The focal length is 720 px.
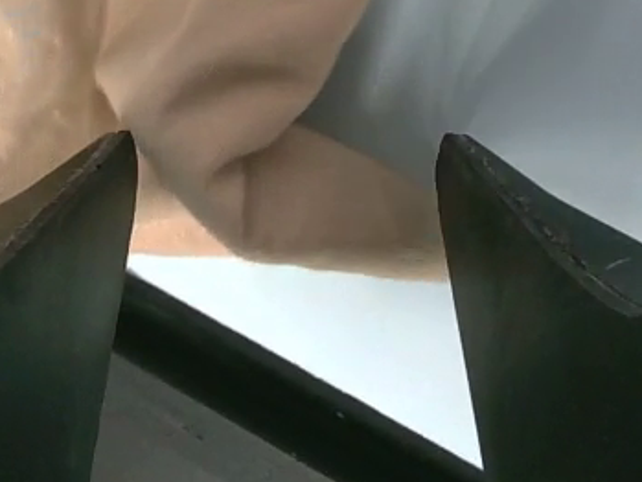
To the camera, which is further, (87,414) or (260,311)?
(260,311)

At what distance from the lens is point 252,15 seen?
5.47 inches

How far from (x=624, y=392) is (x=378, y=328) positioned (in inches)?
4.30

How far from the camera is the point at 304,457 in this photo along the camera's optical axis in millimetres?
213

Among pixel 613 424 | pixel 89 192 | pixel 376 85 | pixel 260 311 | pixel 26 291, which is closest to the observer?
pixel 613 424

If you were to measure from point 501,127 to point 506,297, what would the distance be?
50 mm

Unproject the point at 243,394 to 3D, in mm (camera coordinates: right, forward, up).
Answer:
(-23, 214, -44)

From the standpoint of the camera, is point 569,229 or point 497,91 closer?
point 569,229

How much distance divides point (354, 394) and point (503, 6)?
0.108 metres

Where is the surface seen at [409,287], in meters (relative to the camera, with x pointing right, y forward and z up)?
(0.021, 0.174, -0.011)

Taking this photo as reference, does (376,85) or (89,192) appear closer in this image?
(89,192)

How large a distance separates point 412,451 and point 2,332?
133 millimetres

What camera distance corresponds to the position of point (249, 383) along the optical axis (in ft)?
0.698

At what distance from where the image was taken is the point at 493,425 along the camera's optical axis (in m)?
0.115

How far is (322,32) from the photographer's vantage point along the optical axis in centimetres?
14.0

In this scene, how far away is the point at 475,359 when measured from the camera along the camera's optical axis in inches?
4.90

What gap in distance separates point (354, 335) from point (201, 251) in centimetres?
4.4

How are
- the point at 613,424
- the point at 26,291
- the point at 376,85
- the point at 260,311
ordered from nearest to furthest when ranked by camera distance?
the point at 613,424 → the point at 26,291 → the point at 376,85 → the point at 260,311

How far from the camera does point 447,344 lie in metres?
0.177

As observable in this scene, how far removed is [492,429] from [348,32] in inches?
3.07

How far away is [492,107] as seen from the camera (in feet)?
0.472

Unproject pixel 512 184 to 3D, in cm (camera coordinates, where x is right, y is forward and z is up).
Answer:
(3.0, 11.4, 0.9)

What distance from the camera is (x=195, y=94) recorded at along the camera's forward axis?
0.478 ft
